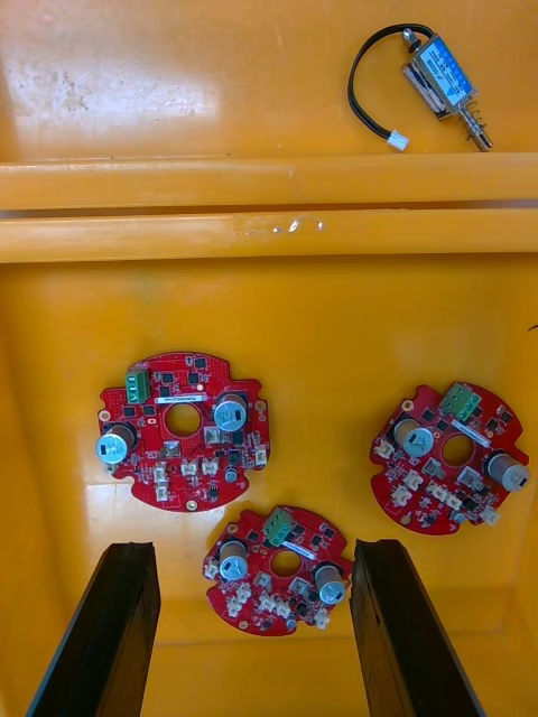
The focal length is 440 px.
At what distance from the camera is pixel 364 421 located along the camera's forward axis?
9.75 inches

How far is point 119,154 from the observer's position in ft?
0.661

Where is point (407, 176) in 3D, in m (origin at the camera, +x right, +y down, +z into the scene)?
(0.050, -0.057, 0.145)

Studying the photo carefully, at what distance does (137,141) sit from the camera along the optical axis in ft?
0.656

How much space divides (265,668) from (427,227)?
0.300m

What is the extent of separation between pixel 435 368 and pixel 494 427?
0.051m

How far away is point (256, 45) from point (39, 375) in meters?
0.193

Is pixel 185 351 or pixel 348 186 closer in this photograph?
pixel 348 186

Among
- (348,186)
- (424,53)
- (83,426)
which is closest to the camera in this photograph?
(348,186)

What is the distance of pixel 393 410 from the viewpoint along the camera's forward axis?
246 millimetres

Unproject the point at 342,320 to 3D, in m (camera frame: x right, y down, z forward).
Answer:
(0.044, -0.014, 0.229)

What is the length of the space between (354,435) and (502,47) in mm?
198

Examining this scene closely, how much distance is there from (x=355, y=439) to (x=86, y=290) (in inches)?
6.56

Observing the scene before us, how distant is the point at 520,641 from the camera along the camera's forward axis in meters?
0.291

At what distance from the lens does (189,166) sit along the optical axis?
0.143 metres

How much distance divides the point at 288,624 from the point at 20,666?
6.27 inches

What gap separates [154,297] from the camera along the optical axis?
0.223 m

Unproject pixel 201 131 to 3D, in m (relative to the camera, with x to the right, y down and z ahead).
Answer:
(-0.026, -0.098, 0.199)

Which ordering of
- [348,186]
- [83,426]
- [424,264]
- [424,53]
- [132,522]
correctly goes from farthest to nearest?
[132,522] → [83,426] → [424,264] → [424,53] → [348,186]

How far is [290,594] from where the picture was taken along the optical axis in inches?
10.93

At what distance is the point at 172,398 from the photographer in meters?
0.236

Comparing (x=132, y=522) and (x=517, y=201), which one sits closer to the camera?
(x=517, y=201)

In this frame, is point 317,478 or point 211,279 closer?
point 211,279
